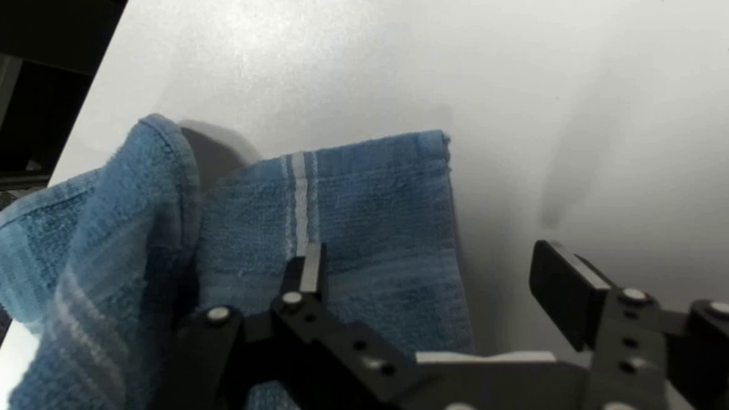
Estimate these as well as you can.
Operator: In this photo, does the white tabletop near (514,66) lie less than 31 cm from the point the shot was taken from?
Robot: Yes
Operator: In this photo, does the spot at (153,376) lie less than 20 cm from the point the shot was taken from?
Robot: Yes
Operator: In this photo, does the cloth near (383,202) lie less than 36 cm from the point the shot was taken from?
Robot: Yes
